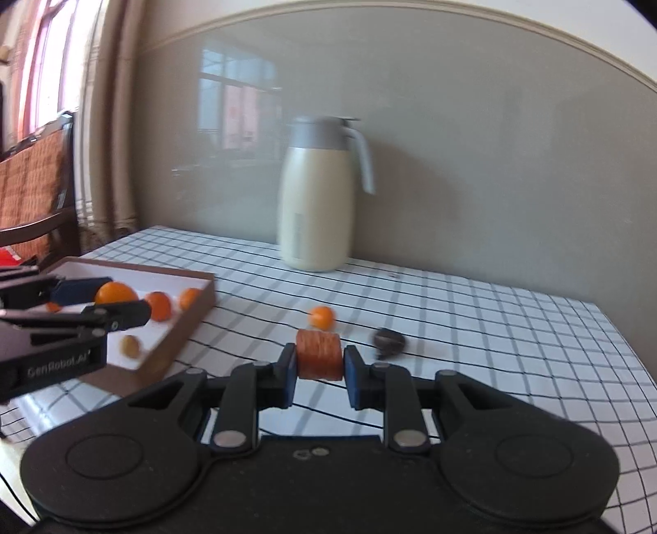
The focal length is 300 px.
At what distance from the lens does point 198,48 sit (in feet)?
1.865

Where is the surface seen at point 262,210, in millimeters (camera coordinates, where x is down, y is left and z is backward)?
(-154, 133, -676)

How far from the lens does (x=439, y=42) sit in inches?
16.66

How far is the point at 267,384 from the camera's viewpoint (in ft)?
0.303

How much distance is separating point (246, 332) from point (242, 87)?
550mm

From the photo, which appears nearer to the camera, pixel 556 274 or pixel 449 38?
pixel 449 38

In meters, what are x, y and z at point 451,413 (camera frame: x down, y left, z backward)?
(0.035, -0.034, -0.070)

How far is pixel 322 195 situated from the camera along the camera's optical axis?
1.614 feet

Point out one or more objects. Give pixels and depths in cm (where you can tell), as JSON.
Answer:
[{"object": "small orange fruit", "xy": [321, 316], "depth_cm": 37.6}, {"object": "brown-rimmed box", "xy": [197, 321], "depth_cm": 36.5}, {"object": "dark fruit", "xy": [389, 340], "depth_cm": 33.1}, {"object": "wooden chair", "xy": [33, 181]}, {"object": "cream jug", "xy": [316, 197], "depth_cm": 49.3}]

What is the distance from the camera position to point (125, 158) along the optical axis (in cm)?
67.9

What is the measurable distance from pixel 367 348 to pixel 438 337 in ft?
0.342

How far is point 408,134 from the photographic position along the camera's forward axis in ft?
1.703

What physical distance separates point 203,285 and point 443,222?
1.463 feet

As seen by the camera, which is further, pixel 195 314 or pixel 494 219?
pixel 494 219

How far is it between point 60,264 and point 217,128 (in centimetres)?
46.3

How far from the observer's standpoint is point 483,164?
492mm

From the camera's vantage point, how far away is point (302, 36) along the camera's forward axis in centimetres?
49.7
